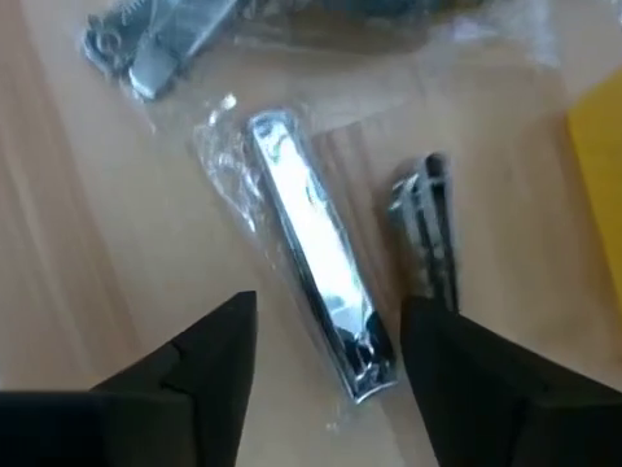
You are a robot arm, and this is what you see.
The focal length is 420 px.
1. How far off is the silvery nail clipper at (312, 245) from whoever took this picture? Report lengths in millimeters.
Around 111 millimetres.
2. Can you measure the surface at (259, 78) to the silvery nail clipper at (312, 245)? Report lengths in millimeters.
Around 48 millimetres.
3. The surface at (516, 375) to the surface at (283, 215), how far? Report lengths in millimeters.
Around 66 millimetres.
